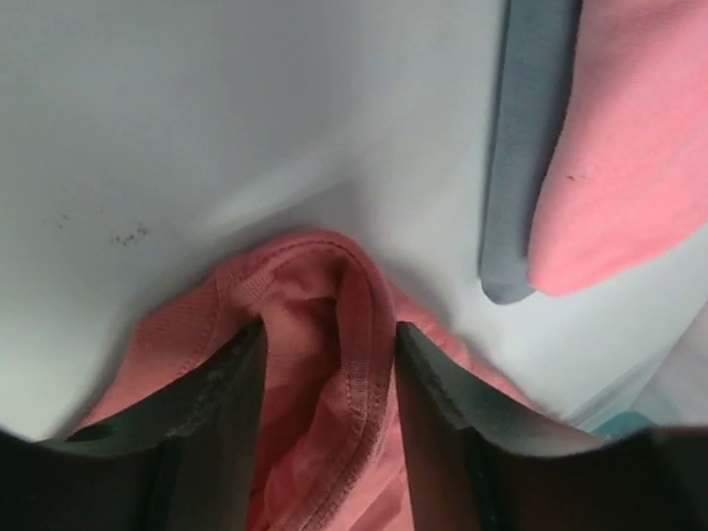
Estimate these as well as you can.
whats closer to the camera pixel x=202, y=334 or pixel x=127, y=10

Pixel x=127, y=10

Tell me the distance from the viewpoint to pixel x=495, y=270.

19.2 cm

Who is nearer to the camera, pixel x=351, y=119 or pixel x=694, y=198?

Pixel x=351, y=119

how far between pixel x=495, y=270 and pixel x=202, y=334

11.2 cm

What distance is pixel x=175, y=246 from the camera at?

11.4 cm

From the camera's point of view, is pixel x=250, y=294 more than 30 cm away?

No

